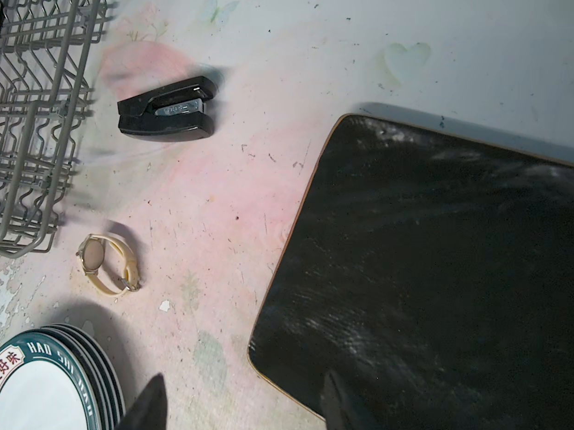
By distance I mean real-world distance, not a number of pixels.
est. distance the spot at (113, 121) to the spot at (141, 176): 8.0 centimetres.
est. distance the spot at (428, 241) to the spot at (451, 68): 12.9 centimetres.
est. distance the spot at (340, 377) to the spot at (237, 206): 14.9 centimetres.
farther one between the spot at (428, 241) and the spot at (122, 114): The spot at (122, 114).
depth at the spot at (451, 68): 26.1 centimetres.
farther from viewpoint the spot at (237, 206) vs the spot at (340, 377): The spot at (237, 206).
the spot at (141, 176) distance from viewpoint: 31.1 centimetres.
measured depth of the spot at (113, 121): 33.1 centimetres.
